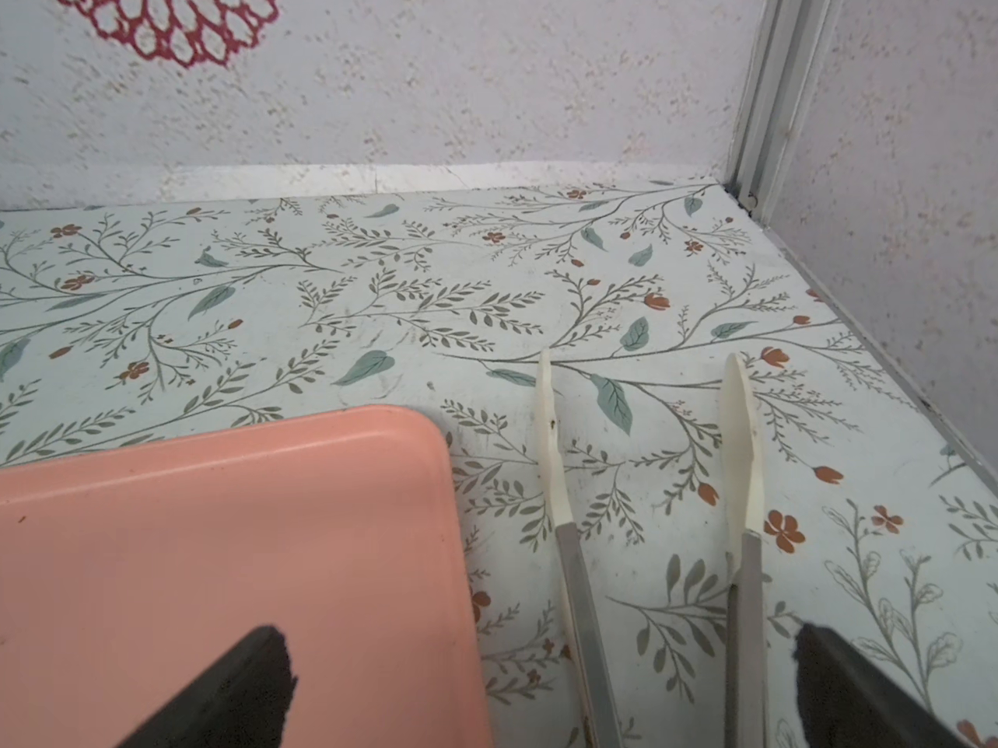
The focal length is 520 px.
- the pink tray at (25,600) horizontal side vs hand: Left.
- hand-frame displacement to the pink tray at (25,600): 7.1 inches to the left, 2.5 inches down, 2.6 inches forward.
